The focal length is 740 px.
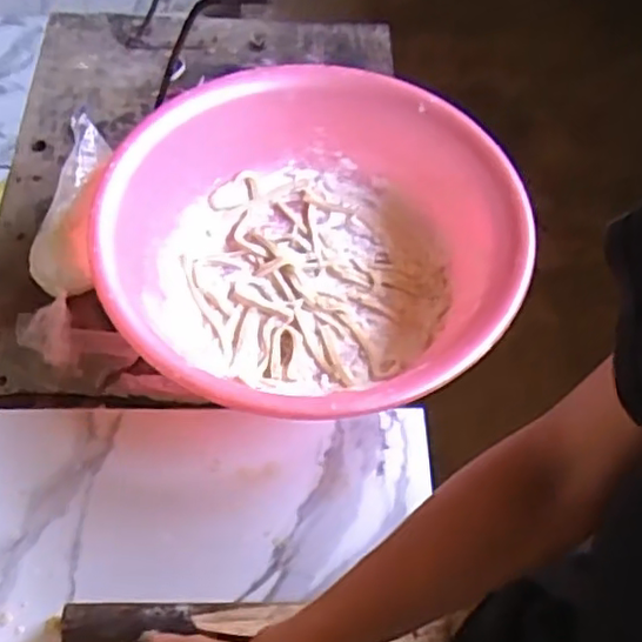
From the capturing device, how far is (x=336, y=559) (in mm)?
648

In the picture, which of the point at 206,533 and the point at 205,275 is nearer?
the point at 206,533

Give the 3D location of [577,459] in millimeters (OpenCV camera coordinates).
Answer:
(145, 78, 423)

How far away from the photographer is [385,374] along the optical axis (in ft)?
2.445

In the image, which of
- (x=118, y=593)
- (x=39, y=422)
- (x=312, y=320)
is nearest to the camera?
(x=118, y=593)

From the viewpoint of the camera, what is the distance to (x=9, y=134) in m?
2.079

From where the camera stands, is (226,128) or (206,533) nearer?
(206,533)

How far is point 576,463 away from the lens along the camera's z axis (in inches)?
16.66

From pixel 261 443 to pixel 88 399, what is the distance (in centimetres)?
17.6

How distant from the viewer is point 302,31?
1.059 m

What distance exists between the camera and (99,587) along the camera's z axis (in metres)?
0.622

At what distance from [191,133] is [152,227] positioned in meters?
0.114

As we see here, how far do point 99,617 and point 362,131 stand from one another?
580mm

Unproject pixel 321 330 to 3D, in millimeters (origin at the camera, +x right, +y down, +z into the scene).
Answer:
(0, 10, 772)

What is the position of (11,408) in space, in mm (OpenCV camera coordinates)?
(-301, 85, 709)

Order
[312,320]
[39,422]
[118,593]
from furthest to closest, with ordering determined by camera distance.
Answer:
[312,320] → [39,422] → [118,593]

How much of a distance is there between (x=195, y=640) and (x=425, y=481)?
0.251m

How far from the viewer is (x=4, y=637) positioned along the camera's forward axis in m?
0.601

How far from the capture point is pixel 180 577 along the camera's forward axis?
2.080 ft

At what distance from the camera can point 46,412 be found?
70.8cm

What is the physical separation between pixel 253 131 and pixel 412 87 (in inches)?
7.31

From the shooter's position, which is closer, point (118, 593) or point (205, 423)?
point (118, 593)

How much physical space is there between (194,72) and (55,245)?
38.0cm
